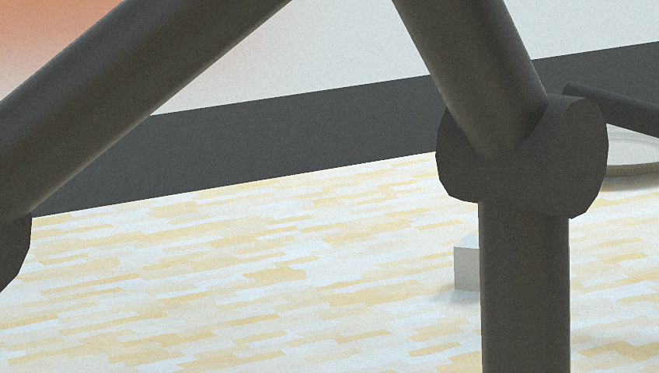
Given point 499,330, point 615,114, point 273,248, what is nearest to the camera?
point 499,330

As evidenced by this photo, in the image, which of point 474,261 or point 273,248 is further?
point 273,248

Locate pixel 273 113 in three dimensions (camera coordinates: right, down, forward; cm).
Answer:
(-18.3, -23.9, 575.8)

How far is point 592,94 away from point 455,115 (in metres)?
0.350

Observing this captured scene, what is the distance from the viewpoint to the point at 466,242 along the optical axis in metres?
1.270

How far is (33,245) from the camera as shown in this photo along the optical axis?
1420 mm

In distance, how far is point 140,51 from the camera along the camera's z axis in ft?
2.605

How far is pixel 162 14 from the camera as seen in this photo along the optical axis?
2.598 ft

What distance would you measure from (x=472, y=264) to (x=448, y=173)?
13.21 inches

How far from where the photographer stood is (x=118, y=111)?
80.2 centimetres

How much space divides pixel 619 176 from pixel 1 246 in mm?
815

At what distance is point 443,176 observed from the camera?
93.5 cm

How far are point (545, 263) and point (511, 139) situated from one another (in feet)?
0.247

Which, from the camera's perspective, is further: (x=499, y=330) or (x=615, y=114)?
(x=615, y=114)

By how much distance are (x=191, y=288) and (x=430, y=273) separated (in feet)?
0.580

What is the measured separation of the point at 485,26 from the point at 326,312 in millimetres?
428

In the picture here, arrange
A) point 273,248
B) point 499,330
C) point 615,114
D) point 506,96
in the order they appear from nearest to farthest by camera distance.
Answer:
point 506,96 → point 499,330 → point 615,114 → point 273,248

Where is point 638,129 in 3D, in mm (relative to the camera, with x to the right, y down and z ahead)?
(212, -39, 1215)

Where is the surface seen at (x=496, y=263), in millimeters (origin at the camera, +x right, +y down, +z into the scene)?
(88, 41, 934)

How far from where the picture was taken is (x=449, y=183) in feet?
3.072

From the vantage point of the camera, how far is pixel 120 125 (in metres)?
0.809

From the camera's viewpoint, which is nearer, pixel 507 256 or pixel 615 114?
pixel 507 256

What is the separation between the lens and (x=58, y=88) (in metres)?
0.800
